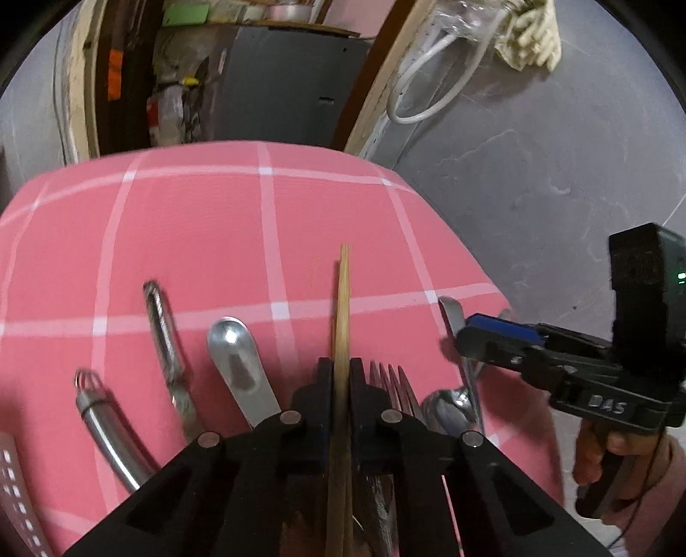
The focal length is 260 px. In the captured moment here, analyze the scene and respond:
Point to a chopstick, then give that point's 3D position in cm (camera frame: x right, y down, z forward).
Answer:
(343, 309), at (0.2, 0.5, 13.6)

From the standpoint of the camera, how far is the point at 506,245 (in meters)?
0.48

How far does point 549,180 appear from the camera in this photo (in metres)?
0.35

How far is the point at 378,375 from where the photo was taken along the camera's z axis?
0.13 meters

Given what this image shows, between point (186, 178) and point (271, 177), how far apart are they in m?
0.06

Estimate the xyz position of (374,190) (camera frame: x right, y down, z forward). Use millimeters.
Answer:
(29, -86, 198)

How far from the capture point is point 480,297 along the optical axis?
0.19m

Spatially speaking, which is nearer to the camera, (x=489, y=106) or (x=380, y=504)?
(x=380, y=504)

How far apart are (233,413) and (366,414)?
59 millimetres

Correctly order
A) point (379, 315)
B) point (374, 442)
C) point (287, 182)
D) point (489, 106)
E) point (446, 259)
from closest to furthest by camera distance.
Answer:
point (374, 442) → point (379, 315) → point (287, 182) → point (446, 259) → point (489, 106)

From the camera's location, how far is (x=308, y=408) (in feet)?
0.29

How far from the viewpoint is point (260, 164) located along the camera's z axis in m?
0.17

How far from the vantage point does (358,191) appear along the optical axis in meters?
0.19

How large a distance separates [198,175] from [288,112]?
876 millimetres

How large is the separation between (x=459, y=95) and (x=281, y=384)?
2.333 ft

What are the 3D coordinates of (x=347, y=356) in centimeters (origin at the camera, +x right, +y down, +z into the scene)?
(0.4, 2.7, 12.1)

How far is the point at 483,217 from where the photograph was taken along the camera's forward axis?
515 millimetres

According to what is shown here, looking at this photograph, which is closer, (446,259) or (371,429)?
(371,429)
